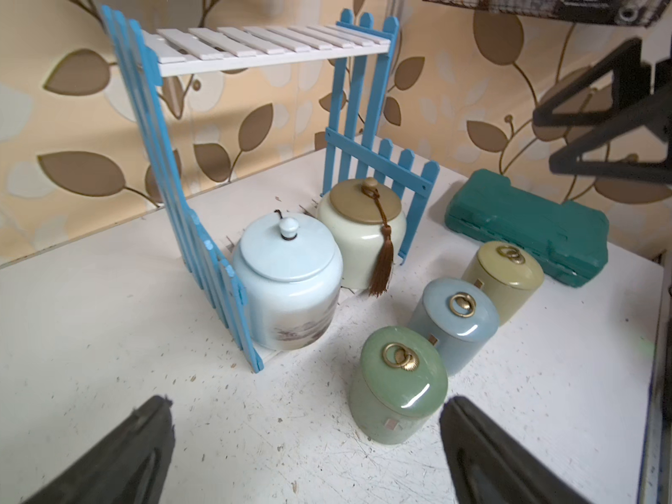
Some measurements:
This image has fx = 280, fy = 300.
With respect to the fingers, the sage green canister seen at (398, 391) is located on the right.
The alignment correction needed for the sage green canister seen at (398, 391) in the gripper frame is 7.6 centimeters right and 11.9 centimeters down.
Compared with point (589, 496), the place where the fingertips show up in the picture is higher.
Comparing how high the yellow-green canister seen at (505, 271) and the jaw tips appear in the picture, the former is higher.
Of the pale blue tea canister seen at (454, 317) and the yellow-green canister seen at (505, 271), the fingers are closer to the pale blue tea canister.
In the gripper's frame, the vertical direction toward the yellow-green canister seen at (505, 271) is down.
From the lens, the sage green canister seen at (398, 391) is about 23.8 centimeters away.
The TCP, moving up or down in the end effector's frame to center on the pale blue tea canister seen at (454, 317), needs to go 10.4 centimeters down.
